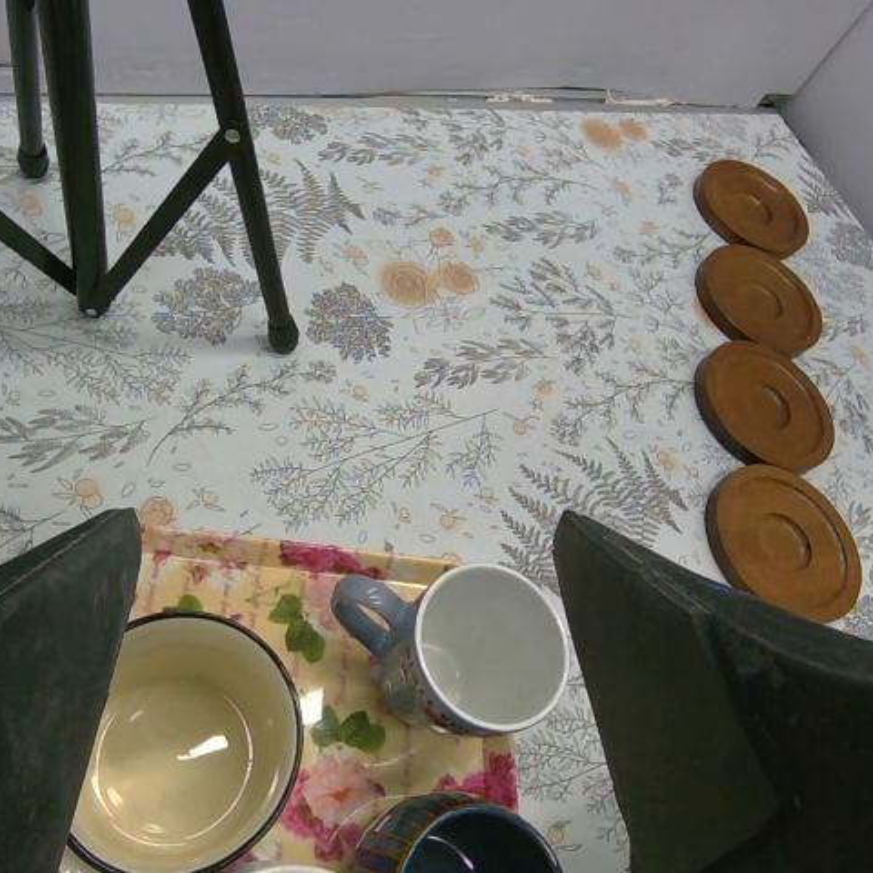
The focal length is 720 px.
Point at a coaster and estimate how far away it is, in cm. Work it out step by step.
Position in the image: (782, 546)
Opposite edges: (708, 505), (861, 574)
Span in pixels = √((861 − 708)² + (574 − 505)²) = 168 px
True span ≈ 11.3 cm
Depth = focal length × true span ÷ span in pixels = 720 × 11.3 ÷ 168 = 48.4 cm
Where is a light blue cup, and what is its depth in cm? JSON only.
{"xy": [471, 655], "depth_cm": 34.3}
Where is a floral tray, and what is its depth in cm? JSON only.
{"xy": [366, 759], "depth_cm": 33.9}
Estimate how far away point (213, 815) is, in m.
0.31
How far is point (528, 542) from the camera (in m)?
0.42
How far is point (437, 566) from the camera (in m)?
0.39
